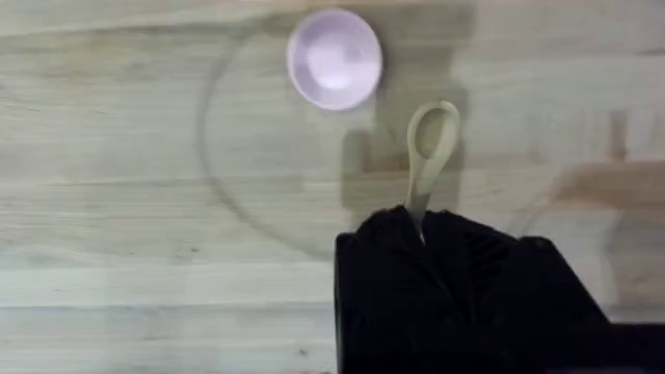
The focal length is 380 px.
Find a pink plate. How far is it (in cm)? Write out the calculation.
Location: (334, 53)
Endpoints: (287, 59), (381, 59)
Apparent size = 381 - 287 = 94 px
Real size ≈ 8.0 cm
Distance from the camera = focal length * real size / apparent size = 380 * 8.0 / 94 = 32.3 cm
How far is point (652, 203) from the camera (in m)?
0.35
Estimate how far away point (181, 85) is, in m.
0.34
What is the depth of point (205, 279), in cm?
39.8
